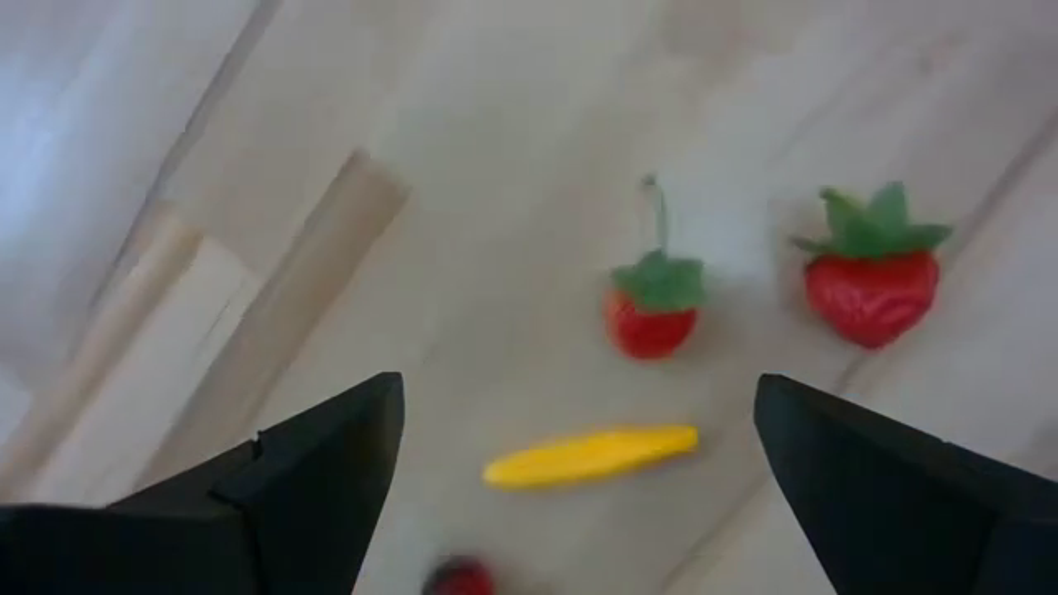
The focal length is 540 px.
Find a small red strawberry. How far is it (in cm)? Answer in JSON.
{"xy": [872, 271], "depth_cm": 13.7}
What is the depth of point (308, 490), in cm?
7.0
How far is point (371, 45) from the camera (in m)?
0.163
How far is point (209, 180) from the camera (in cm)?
17.1
